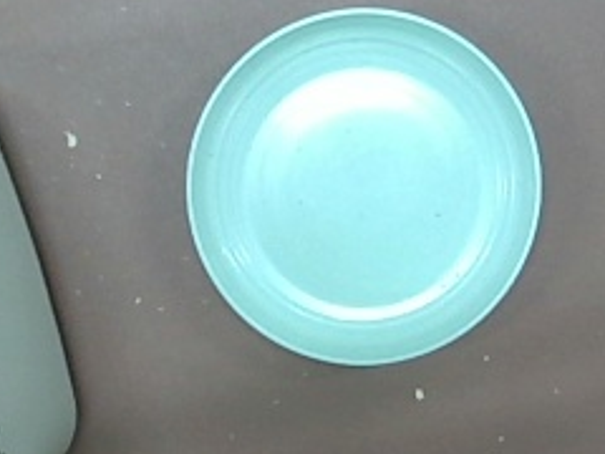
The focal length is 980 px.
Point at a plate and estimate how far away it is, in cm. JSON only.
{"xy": [364, 162], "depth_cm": 55.9}
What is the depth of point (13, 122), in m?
0.561
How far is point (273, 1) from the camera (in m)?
0.550
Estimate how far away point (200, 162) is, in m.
0.547
